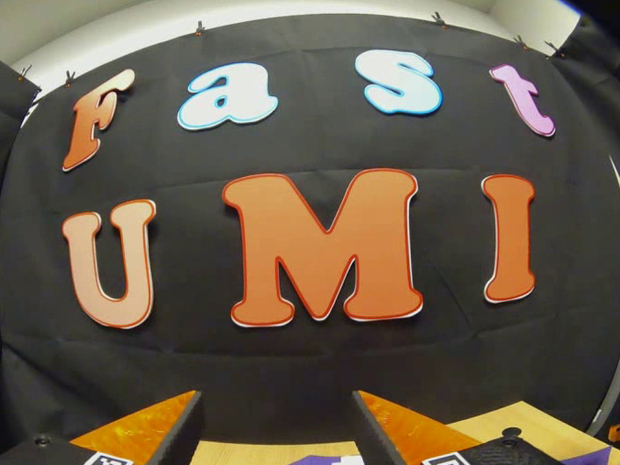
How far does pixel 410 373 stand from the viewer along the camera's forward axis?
1.852 ft

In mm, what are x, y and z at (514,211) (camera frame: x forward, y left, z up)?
(534, -455, 69)

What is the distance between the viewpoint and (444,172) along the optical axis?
0.56 metres

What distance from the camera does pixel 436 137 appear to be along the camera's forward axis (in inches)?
22.54

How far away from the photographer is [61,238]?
23.31 inches

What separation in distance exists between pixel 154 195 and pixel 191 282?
0.24 m

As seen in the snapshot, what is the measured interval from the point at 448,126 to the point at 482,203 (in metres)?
0.21

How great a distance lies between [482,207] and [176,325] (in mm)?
725

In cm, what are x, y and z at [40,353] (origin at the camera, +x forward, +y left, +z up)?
(52.7, 80.7, -38.9)

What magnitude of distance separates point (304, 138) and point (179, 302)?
1.594ft

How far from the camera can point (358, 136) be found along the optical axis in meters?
0.59

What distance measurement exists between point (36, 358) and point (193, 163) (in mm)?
836

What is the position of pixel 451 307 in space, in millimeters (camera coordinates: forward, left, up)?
(538, -297, -164)

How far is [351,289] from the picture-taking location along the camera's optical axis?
0.56m

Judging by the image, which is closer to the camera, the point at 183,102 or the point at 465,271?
the point at 465,271

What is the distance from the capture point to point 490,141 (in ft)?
1.90

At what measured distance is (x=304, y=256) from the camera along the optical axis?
0.56 m

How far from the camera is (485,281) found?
533mm

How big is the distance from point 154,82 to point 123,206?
42.6 cm
